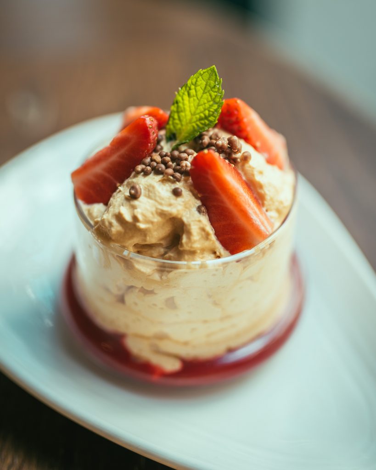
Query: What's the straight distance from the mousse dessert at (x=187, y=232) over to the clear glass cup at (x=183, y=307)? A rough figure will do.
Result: 27 mm
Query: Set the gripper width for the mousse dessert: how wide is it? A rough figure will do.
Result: 69 mm
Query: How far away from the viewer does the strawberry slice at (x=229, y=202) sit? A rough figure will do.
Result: 243 mm
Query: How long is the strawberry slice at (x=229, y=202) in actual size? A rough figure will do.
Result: 34 mm
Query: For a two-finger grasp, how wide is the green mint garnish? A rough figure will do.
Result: 16 mm
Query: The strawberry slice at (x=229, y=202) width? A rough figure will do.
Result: 16 mm
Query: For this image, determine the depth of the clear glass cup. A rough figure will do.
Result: 254 mm
